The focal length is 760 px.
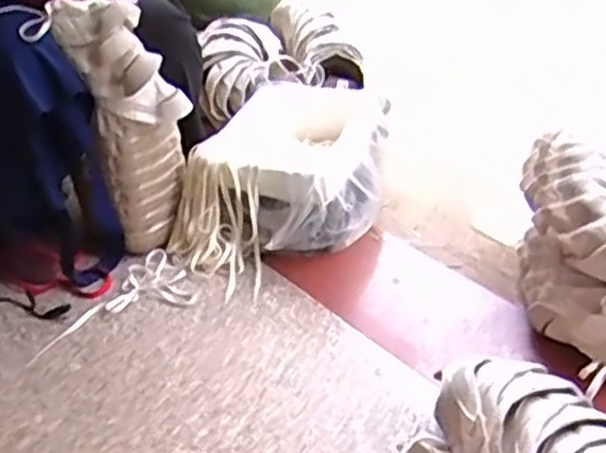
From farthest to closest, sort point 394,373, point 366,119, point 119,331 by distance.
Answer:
point 366,119, point 119,331, point 394,373

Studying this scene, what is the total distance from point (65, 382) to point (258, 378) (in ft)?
0.99

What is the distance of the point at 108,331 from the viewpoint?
1.26 meters

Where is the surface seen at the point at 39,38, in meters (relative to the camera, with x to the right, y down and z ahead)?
(-0.429, -0.306, 1.241)

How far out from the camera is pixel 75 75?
1.24 m

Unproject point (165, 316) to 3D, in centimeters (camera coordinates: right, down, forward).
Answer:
(-23.3, 15.3, 129.0)

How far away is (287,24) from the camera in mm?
1892

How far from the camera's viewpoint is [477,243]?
56.28 inches

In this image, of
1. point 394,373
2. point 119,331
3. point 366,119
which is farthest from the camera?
point 366,119

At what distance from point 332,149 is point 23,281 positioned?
0.66m

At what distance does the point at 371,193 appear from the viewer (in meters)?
1.41

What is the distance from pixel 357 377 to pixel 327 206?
31.1cm

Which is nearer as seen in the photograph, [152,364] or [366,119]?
[152,364]

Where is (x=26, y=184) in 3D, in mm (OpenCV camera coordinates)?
(-489, -75, 1345)

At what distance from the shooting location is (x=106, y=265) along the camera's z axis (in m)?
1.40

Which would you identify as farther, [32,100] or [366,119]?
[366,119]

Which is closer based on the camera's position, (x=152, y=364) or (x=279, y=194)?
(x=152, y=364)

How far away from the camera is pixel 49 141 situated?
1.29 meters

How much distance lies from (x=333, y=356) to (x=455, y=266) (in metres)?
0.32

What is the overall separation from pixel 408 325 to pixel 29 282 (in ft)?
2.28

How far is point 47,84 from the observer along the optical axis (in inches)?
48.21

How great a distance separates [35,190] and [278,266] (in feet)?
1.47

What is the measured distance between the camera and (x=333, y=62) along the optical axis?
187.9cm
